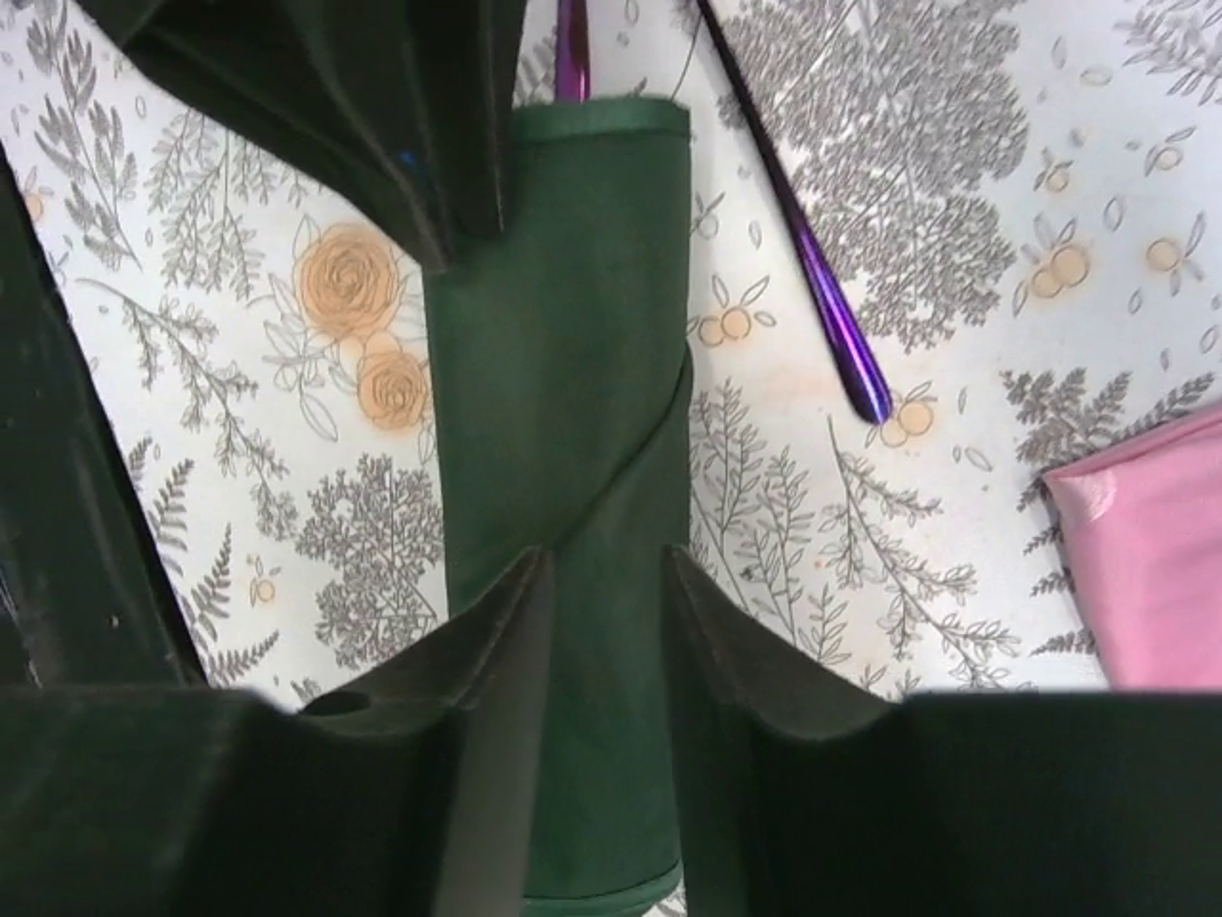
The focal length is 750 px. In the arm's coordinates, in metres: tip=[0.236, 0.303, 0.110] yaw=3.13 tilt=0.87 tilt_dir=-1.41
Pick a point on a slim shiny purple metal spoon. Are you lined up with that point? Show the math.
Slim shiny purple metal spoon: pixel (860, 371)
Going straight down, the gripper lands at: (653, 529)
Error right in the picture ≈ 0.059 m
Error up in the picture ≈ 0.047 m
Picture right, in the arm's axes = (cos(yaw), sin(yaw)) = (cos(3.13), sin(3.13)) = (-1.000, 0.012)
Picture up, in the arm's axes = (-sin(yaw), cos(yaw)) = (-0.012, -1.000)
Move = error right × picture right + error up × picture up = 0.059 × (-1.000, 0.012) + 0.047 × (-0.012, -1.000) = (-0.060, -0.046) m
Goal = tip + move = (0.236, 0.303) + (-0.060, -0.046) = (0.176, 0.257) m
Distance to move = √((-0.060)² + (-0.046)²) = 0.076 m
Lined up (within 0.02 m)? 0.076 ≥ 0.02, so no
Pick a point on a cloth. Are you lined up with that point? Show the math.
Cloth: pixel (558, 348)
Going straight down, the gripper lands at: (653, 529)
Error right in the picture ≈ -0.025 m
Error up in the picture ≈ 0.051 m
Picture right, in the arm's axes = (cos(yaw), sin(yaw)) = (cos(3.13), sin(3.13)) = (-1.000, 0.012)
Picture up, in the arm's axes = (-sin(yaw), cos(yaw)) = (-0.012, -1.000)
Move = error right × picture right + error up × picture up = -0.025 × (-1.000, 0.012) + 0.051 × (-0.012, -1.000) = (0.024, -0.051) m
Goal = tip + move = (0.236, 0.303) + (0.024, -0.051) = (0.260, 0.252) m
Distance to move = √(0.024² + (-0.051)²) = 0.056 m
Lined up (within 0.02 m)? 0.056 ≥ 0.02, so no
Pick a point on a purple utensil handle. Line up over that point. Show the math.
Purple utensil handle: pixel (569, 33)
Going straight down, the gripper lands at: (653, 529)
Error right in the picture ≈ -0.030 m
Error up in the picture ≈ 0.157 m
Picture right, in the arm's axes = (cos(yaw), sin(yaw)) = (cos(3.13), sin(3.13)) = (-1.000, 0.012)
Picture up, in the arm's axes = (-sin(yaw), cos(yaw)) = (-0.012, -1.000)
Move = error right × picture right + error up × picture up = -0.030 × (-1.000, 0.012) + 0.157 × (-0.012, -1.000) = (0.028, -0.157) m
Goal = tip + move = (0.236, 0.303) + (0.028, -0.157) = (0.264, 0.146) m
Distance to move = √(0.028² + (-0.157)²) = 0.159 m
Already lined up (within 0.02 m)? 0.159 ≥ 0.02, so no
